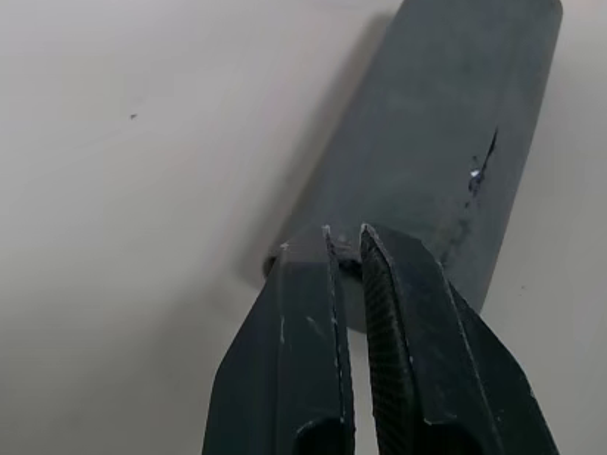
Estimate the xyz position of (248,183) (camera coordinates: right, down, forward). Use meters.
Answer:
(-0.019, -0.016, 0.203)

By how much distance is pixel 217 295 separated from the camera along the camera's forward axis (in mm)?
180

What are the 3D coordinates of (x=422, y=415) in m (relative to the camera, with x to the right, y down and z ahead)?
(0.012, 0.019, 0.061)

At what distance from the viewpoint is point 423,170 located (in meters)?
0.15

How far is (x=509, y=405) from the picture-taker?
6.3 centimetres

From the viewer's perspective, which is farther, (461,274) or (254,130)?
(254,130)

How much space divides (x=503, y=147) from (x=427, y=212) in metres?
0.04

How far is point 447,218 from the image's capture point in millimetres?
142

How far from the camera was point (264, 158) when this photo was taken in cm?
20.9

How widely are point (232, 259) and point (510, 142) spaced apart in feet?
0.30

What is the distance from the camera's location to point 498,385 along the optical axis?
6.5 cm

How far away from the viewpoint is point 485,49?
0.18 metres

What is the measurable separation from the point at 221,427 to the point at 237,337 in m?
0.01

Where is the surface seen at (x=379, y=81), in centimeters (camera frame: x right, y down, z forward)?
(2.3, -4.5, 17.9)

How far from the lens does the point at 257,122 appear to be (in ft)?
0.72

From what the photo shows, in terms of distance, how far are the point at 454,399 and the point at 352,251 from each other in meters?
0.08

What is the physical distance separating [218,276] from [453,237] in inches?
3.01

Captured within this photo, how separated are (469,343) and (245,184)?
0.14 metres

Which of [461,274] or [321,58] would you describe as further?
[321,58]

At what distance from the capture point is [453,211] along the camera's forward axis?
0.14 metres
